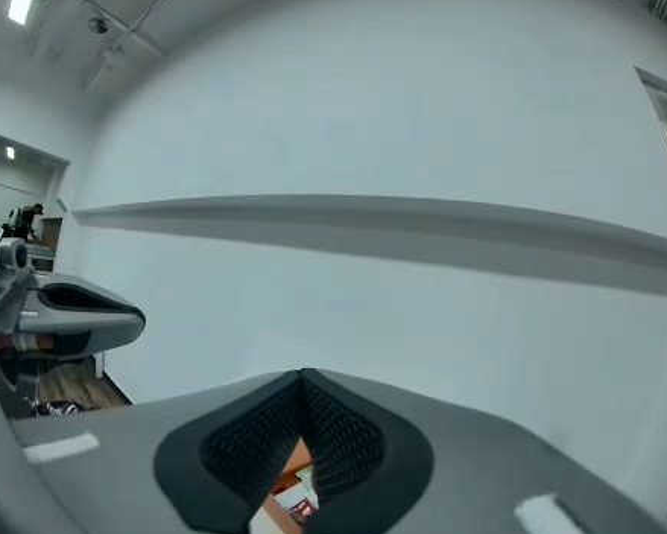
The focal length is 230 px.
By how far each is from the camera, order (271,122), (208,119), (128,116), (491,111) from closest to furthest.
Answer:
(491,111) < (271,122) < (208,119) < (128,116)

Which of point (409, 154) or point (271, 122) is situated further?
point (271, 122)

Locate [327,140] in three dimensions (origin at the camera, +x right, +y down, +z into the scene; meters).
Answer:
(-0.014, -0.423, 0.709)

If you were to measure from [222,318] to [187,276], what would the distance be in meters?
0.344

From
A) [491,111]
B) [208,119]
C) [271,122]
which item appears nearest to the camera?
[491,111]

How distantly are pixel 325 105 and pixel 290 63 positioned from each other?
377mm

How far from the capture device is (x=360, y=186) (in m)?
0.658

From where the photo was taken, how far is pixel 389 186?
2.069ft

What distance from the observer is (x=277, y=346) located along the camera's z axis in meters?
0.872

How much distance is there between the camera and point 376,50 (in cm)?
68.1

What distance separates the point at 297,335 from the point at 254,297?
24.9cm

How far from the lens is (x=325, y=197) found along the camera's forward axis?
2.347ft

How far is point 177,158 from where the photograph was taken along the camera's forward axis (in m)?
0.997

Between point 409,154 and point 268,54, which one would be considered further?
point 268,54

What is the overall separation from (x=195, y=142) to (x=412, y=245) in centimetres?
114.0

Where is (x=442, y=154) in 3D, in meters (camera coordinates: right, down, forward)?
(0.315, -0.314, 0.586)

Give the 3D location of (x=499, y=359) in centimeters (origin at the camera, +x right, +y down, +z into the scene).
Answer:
(51.8, 28.6, 61.7)

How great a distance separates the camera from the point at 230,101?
909mm

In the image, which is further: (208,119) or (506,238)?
(208,119)

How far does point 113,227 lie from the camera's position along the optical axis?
150.6 centimetres

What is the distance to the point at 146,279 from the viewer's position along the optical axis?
3.985 feet

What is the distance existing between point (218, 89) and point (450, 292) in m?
1.474

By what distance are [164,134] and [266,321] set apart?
134.1cm
